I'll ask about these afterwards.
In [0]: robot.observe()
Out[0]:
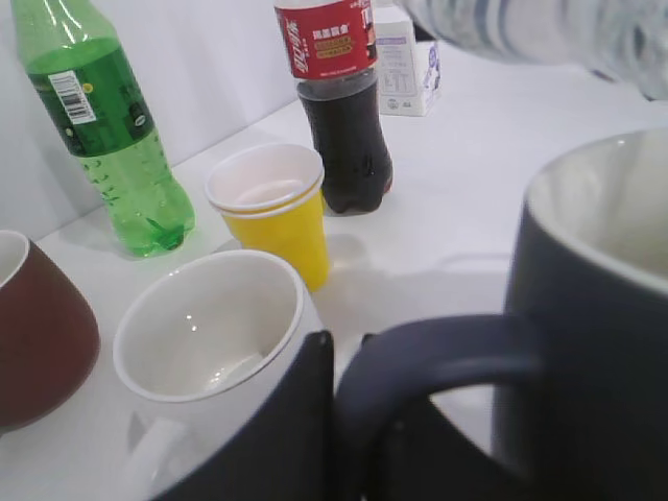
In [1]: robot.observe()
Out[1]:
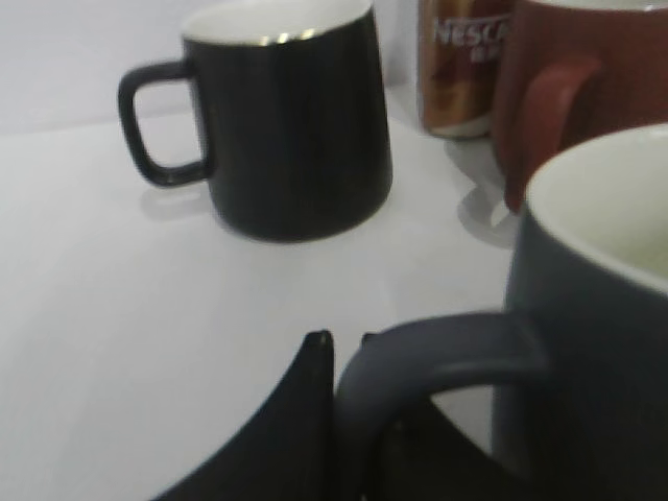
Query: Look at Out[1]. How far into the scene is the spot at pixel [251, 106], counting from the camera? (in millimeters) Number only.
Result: 196
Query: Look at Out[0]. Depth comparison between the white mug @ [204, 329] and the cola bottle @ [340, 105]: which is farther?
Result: cola bottle
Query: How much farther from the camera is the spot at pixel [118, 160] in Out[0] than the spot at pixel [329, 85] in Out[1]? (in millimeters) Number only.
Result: 163
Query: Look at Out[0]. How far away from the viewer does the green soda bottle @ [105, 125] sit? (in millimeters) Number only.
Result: 343
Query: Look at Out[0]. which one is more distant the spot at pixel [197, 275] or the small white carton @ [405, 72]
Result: small white carton @ [405, 72]
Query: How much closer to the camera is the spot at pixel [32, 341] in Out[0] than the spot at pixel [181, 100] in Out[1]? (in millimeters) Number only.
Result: 97
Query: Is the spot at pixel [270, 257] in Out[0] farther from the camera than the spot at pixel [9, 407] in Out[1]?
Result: Yep
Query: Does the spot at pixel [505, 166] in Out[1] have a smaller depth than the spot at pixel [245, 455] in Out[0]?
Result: Nope
